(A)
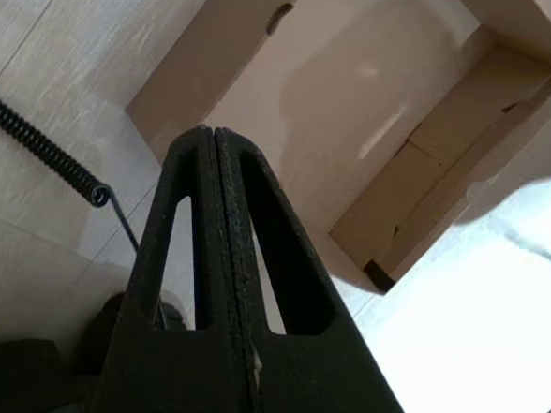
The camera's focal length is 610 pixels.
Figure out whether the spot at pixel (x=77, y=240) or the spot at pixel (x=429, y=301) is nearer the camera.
the spot at pixel (x=77, y=240)

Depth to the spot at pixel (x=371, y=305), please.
approx. 37.0in

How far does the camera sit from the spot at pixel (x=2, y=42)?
approx. 19.8in

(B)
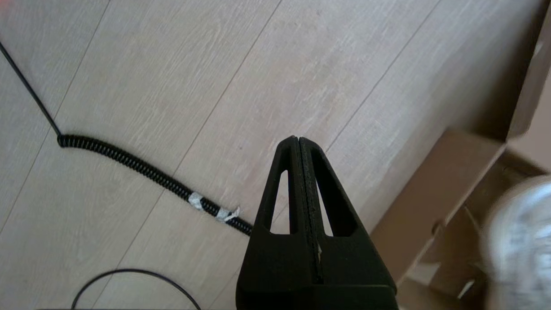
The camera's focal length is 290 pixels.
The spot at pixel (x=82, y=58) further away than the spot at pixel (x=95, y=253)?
no

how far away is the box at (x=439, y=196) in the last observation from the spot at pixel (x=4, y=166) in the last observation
approx. 28.3in

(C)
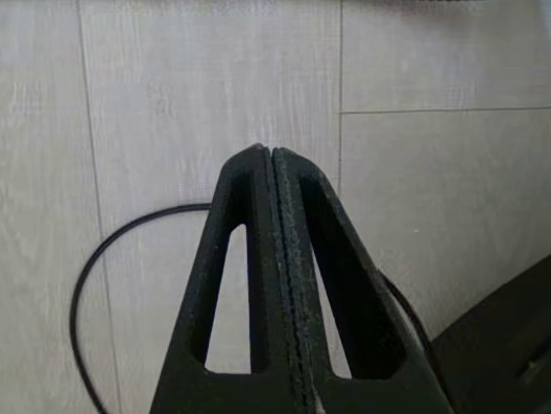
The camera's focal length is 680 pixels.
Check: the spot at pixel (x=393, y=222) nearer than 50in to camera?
yes

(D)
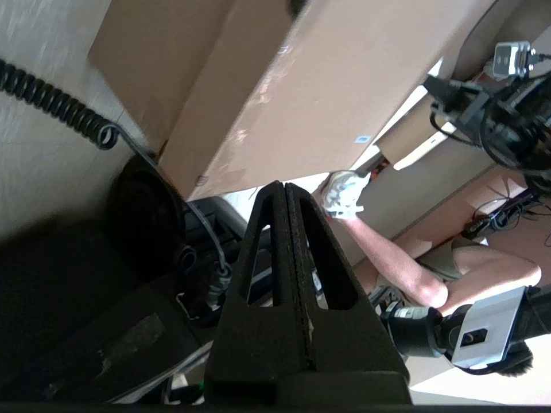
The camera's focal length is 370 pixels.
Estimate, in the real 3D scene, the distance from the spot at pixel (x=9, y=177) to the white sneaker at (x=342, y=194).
approx. 33.1in

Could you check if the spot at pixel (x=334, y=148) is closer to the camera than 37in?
yes

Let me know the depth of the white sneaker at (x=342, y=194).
approx. 42.4in

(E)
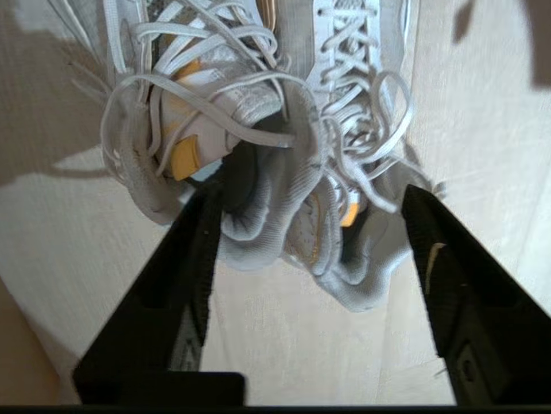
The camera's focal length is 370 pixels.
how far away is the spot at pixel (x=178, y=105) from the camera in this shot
approx. 6.6in

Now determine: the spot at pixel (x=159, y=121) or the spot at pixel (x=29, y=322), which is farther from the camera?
the spot at pixel (x=29, y=322)

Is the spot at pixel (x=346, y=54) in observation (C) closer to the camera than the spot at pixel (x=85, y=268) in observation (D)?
no

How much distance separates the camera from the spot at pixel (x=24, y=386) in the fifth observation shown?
approx. 12.7in

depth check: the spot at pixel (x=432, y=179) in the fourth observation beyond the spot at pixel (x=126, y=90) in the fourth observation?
yes

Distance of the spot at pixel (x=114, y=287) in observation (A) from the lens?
approx. 27.6in

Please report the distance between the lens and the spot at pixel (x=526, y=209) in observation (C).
approx. 23.4in

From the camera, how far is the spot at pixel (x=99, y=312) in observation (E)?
approx. 13.8in

